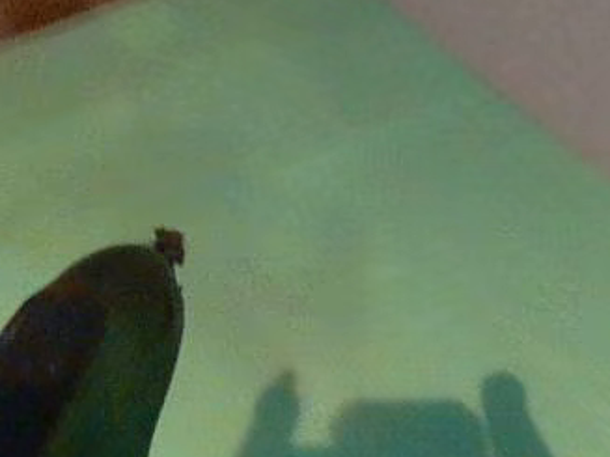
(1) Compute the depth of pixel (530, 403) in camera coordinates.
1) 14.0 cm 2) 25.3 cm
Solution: 2)
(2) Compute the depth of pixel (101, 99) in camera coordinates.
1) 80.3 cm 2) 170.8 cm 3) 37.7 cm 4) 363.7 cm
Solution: 3)
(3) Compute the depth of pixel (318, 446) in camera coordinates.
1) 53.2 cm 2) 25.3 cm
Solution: 2)
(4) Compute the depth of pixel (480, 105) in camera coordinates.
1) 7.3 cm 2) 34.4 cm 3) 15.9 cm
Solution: 2)
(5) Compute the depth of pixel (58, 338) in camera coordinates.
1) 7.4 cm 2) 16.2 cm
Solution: 1)
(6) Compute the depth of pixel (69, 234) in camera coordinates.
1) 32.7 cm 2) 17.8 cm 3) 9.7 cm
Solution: 1)
